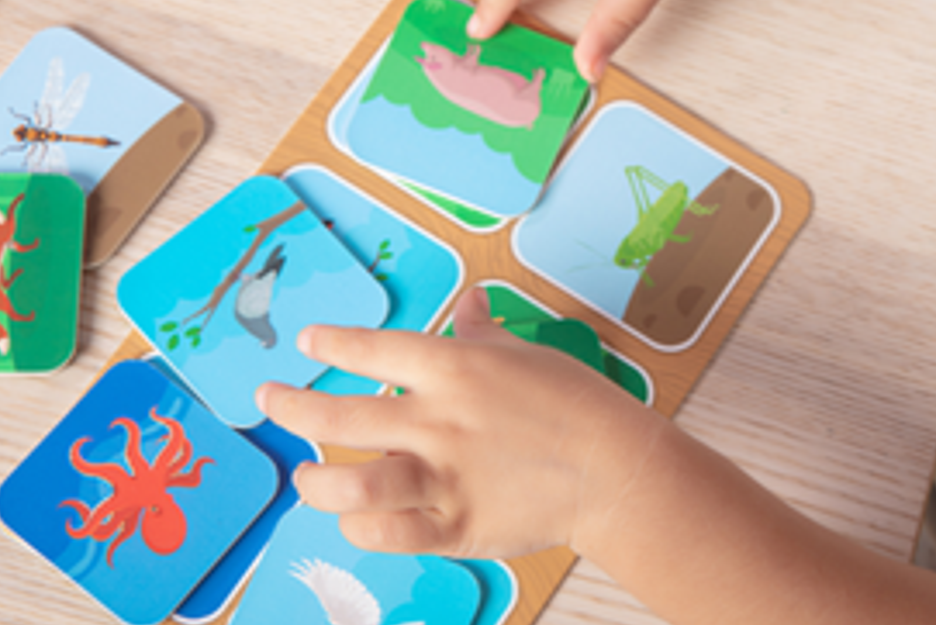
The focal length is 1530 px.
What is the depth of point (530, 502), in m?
0.41
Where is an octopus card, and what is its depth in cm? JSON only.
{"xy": [136, 492], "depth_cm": 42.1}
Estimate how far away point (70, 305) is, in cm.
43.6
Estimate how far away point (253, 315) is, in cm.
43.8
